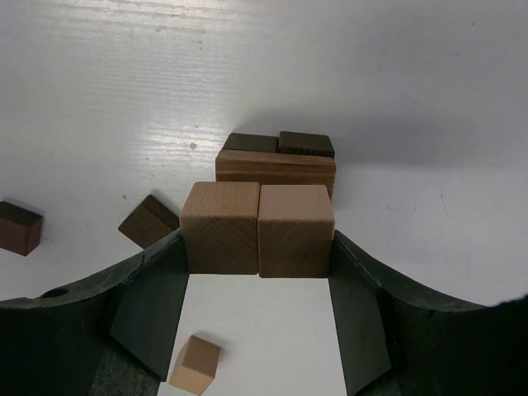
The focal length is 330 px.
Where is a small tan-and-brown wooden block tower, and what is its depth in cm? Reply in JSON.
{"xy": [295, 214], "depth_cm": 12.7}
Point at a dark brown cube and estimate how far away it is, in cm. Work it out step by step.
Position in the image: (21, 224)
Opposite edges: (10, 250), (24, 208)
Apparent size = sqrt((24 - 10)**2 + (250 - 208)**2) = 44 px
True size ~ 3.1 cm
Depth = focal length * true size / apparent size = 330 * 3.1 / 44 = 23.2 cm
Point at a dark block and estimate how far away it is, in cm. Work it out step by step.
Position in the image: (292, 142)
Opposite edges: (278, 141), (333, 147)
Apparent size = sqrt((333 - 278)**2 + (147 - 141)**2) = 55 px
True size ~ 2.9 cm
Depth = focal length * true size / apparent size = 330 * 2.9 / 55 = 17.4 cm
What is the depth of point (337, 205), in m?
0.216
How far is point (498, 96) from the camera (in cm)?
17.9
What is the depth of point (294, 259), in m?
0.133
